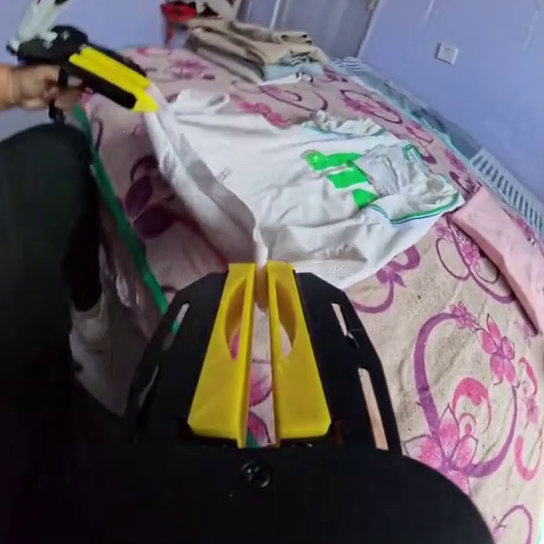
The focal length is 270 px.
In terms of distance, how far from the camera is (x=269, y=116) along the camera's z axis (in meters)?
0.57

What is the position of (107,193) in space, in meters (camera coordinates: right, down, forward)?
(-0.260, -0.125, 0.376)

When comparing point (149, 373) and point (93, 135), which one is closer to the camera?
point (149, 373)

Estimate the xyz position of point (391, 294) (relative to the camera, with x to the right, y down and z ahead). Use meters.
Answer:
(0.165, 0.031, 0.357)

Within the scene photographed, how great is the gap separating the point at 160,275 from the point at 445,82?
1.71m

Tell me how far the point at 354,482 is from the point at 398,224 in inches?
17.91

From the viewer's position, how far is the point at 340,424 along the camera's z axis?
0.06 m

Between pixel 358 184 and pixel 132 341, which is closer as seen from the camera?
pixel 358 184

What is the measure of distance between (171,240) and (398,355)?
1.025 feet

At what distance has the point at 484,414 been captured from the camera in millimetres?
285

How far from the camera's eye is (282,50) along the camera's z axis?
60.9 cm

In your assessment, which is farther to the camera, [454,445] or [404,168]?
[404,168]

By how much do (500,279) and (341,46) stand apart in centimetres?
180.8

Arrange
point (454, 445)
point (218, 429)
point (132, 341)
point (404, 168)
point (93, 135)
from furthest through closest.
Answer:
1. point (132, 341)
2. point (404, 168)
3. point (93, 135)
4. point (454, 445)
5. point (218, 429)

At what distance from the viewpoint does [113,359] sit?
0.66 metres

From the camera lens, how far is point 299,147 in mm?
502

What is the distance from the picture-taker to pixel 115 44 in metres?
1.61

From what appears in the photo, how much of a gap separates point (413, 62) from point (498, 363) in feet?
5.40

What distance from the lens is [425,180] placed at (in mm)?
587

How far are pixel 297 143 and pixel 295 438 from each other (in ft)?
1.77

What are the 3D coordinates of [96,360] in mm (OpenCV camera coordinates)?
(-489, 250, 647)

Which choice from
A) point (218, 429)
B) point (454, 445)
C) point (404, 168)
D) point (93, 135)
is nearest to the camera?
point (218, 429)

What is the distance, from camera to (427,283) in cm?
39.4
